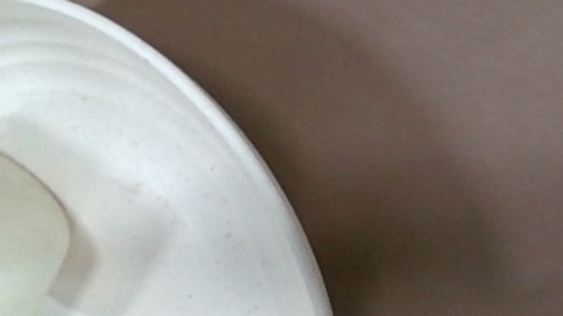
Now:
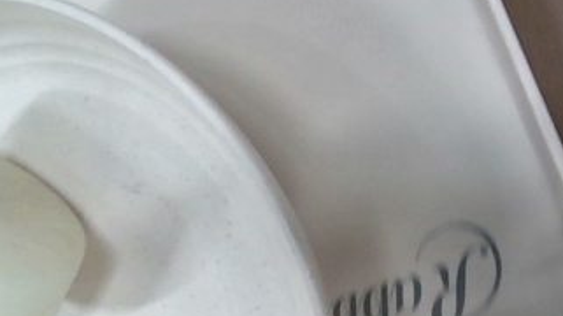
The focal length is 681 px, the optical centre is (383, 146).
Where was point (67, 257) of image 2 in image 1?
moved
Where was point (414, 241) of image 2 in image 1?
out of view
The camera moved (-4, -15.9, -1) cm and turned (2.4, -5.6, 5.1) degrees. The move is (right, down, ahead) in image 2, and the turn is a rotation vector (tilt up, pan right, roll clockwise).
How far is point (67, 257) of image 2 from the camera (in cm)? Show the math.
Same point in image 1: it moved, so can't triangulate
Depth ≈ 18.5 cm
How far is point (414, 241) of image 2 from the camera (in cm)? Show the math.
Same point in image 1: out of view, so can't triangulate
Depth ≈ 20.0 cm
